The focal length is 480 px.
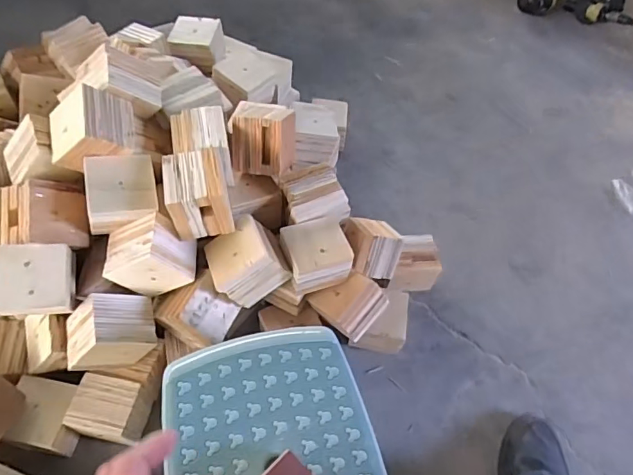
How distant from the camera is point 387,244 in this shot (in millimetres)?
864

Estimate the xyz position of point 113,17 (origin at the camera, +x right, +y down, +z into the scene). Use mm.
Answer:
(-616, -667, 1458)

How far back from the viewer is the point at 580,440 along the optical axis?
0.826 meters

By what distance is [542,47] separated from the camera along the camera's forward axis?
1.445m

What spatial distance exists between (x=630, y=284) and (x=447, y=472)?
1.895ft

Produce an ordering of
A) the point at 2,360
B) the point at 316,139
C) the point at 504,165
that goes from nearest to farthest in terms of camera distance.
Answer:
the point at 2,360 < the point at 316,139 < the point at 504,165

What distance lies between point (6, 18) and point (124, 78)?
1.165 metres

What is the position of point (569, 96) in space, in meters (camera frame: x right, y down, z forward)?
(0.698, -0.388, 1.326)

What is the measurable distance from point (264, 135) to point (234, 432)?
1.455 feet

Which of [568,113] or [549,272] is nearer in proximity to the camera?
[549,272]

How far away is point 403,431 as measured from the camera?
0.821 meters

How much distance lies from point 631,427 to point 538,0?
1.265 meters

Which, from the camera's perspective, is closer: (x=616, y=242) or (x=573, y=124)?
(x=616, y=242)

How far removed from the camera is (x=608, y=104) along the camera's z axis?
133.4cm

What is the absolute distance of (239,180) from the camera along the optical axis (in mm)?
806

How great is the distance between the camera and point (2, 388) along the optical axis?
2.309 ft

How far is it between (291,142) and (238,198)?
13.0 centimetres

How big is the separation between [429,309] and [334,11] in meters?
1.056

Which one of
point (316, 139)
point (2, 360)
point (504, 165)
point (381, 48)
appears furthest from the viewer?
point (381, 48)

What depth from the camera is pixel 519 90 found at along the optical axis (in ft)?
4.414

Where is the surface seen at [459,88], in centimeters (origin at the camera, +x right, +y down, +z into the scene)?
(40.4, -42.0, 135.9)

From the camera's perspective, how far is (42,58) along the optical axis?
104.2 centimetres

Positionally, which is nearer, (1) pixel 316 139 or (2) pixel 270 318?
(2) pixel 270 318
